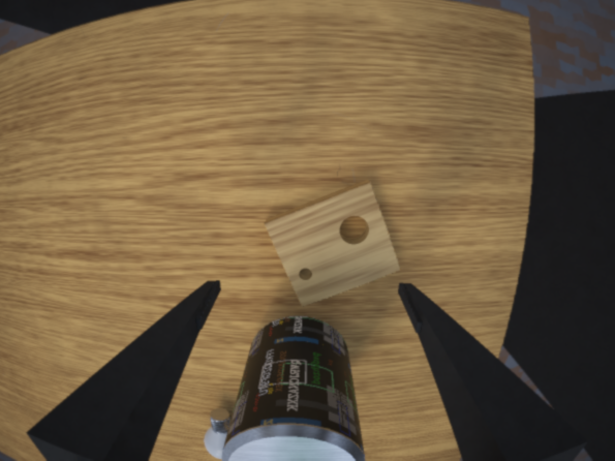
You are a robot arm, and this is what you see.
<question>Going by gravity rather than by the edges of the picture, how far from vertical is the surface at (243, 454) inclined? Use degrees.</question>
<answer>roughly 90°</answer>
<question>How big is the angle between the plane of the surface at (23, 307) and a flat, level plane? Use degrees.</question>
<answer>roughly 0°</answer>
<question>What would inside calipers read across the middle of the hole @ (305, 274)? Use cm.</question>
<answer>roughly 0.8 centimeters</answer>
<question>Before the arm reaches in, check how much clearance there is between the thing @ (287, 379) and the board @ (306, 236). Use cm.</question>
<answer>roughly 1.2 centimeters</answer>
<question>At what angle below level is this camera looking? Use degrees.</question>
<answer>roughly 74°</answer>
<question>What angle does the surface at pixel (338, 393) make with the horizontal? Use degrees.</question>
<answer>roughly 90°</answer>
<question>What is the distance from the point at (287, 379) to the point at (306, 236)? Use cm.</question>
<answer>roughly 8.7 centimeters</answer>
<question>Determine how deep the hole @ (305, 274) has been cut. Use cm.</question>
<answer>roughly 0.8 centimeters</answer>
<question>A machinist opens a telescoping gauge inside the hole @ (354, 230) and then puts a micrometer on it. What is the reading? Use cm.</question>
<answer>roughly 1.8 centimeters</answer>
